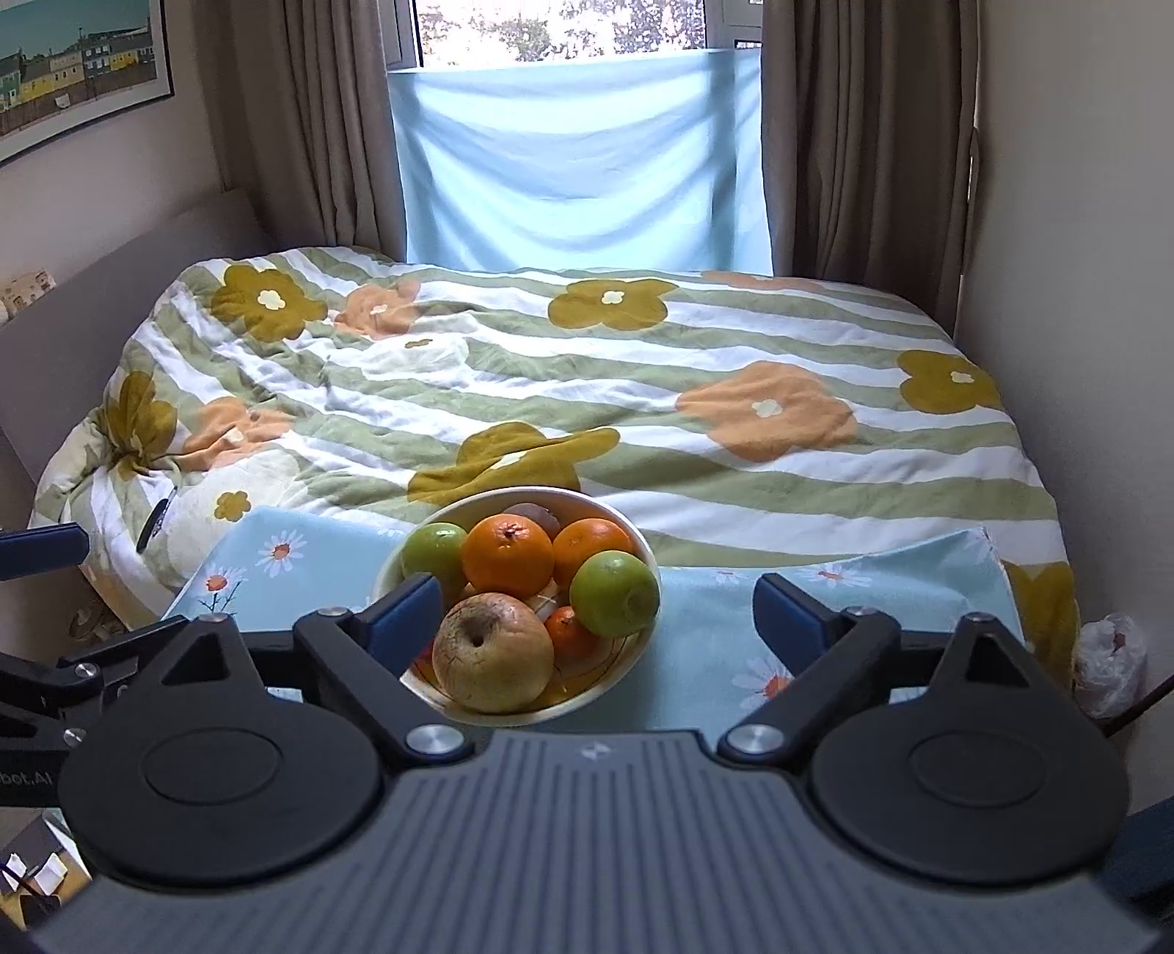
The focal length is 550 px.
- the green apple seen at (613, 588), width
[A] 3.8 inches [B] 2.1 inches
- B
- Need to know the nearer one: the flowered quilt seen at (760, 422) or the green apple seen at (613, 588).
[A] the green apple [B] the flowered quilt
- A
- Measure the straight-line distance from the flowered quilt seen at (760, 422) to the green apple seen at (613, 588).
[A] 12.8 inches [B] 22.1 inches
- B
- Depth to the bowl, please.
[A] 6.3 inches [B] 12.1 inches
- B
